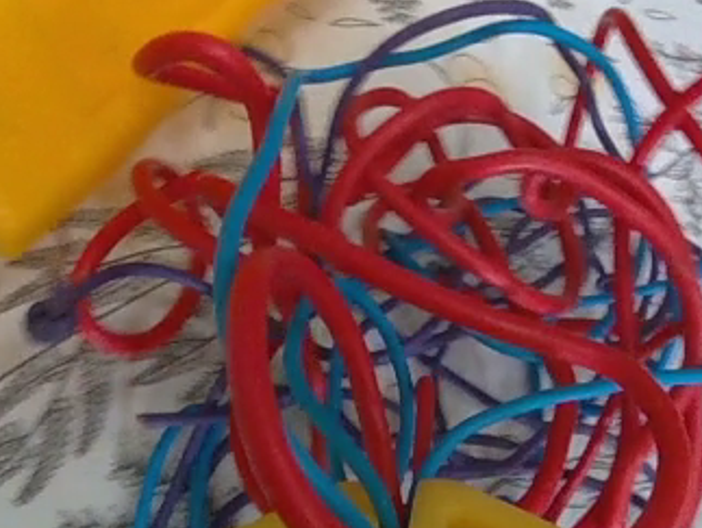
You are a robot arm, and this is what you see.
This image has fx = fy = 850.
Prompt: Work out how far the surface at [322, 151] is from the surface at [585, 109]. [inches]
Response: 2.4 in

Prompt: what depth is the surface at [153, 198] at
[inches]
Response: 4.4 in

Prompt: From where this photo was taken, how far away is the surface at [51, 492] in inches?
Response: 4.5 in

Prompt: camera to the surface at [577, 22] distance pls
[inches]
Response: 7.4 in

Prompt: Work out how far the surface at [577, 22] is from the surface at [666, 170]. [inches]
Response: 1.5 in

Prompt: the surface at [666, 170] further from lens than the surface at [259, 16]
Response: Yep

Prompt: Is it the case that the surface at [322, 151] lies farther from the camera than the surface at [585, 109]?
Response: Nope

